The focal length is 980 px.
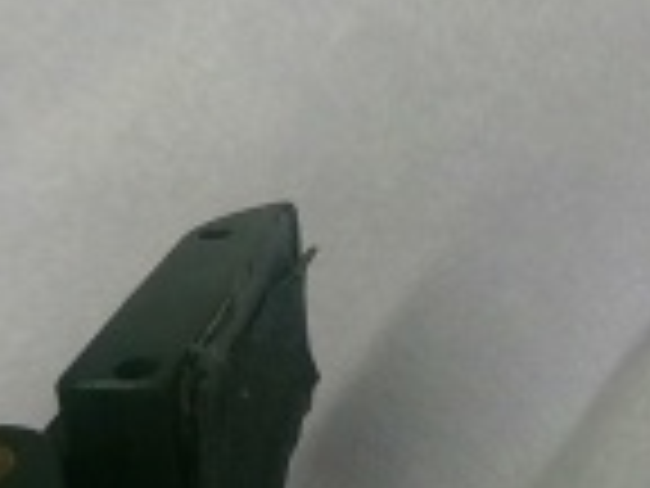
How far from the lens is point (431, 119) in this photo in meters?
0.140

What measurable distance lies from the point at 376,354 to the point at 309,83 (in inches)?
1.96

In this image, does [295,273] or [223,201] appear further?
[223,201]

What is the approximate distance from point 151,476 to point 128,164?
0.247ft

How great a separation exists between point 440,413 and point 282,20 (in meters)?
0.071

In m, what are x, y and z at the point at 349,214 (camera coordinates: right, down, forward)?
(0.004, -0.004, 0.136)

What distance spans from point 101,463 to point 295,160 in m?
0.074

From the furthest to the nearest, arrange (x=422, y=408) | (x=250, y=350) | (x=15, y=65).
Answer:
1. (x=15, y=65)
2. (x=422, y=408)
3. (x=250, y=350)

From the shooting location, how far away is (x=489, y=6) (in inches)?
5.99

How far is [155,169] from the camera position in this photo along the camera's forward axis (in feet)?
0.471

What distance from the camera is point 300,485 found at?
106 millimetres

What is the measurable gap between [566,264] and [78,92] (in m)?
0.075

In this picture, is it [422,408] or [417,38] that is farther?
[417,38]

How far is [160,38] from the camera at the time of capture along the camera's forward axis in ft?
0.505

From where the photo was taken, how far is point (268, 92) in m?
0.148

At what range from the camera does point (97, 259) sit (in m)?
0.137

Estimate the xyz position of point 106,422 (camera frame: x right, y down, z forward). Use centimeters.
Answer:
(-1.6, 1.3, 7.5)

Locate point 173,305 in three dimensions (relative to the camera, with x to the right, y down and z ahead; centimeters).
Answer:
(-1.2, 0.5, 8.6)

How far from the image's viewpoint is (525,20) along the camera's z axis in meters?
0.150

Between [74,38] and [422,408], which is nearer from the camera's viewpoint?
[422,408]

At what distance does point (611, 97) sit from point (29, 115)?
0.083 meters

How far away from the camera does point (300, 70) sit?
0.492 feet

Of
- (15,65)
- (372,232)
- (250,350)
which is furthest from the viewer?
(15,65)
